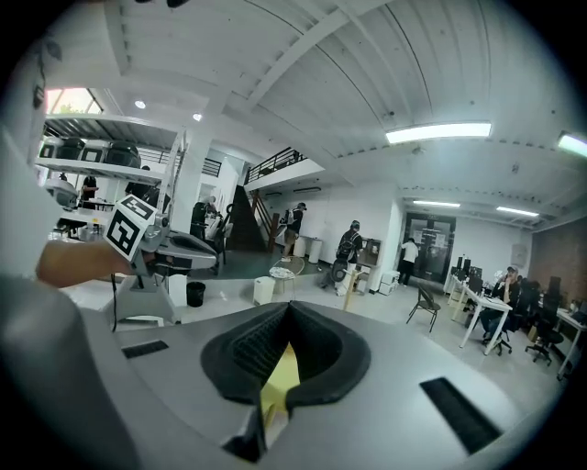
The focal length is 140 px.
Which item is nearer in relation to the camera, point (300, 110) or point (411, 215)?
point (300, 110)

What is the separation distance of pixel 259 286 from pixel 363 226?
2876mm

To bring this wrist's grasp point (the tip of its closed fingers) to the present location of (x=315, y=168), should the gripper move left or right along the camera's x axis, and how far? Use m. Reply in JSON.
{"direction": "right", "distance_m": 0.573}

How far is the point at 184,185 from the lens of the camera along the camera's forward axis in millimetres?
1283

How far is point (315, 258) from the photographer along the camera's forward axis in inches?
153.83

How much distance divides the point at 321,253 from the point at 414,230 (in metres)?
3.47

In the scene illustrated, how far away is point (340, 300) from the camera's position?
2449 mm

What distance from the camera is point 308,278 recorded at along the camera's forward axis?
9.577 ft

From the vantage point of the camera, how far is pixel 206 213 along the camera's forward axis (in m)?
3.55

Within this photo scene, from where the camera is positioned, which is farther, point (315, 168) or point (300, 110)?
point (315, 168)

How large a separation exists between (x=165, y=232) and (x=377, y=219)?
3.68 metres

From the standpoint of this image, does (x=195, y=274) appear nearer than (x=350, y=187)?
Yes

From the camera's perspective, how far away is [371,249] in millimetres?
3036

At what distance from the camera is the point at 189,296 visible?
1389 millimetres

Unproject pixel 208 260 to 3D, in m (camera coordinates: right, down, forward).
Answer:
(-0.151, 0.052, 0.225)

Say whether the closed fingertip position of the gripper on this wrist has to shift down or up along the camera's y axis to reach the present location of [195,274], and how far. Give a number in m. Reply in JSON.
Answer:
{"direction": "down", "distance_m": 0.572}

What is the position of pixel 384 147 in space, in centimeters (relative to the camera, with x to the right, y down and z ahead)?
(159.5, -145.9, 190.7)

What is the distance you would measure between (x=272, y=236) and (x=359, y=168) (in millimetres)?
3083

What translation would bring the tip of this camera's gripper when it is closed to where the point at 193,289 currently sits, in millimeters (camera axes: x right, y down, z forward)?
(-1311, 716, 1419)

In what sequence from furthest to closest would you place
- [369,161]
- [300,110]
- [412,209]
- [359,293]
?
1. [412,209]
2. [359,293]
3. [369,161]
4. [300,110]

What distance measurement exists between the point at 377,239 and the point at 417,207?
8.192ft

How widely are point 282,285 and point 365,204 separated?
9.300ft

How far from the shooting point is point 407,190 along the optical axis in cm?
302.8

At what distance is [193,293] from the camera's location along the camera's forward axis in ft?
4.59

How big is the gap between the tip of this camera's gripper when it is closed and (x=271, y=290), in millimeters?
2018

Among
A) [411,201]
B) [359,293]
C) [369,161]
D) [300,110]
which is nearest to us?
[300,110]

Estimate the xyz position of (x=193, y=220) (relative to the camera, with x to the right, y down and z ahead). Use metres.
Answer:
(-2.436, -0.269, 2.964)
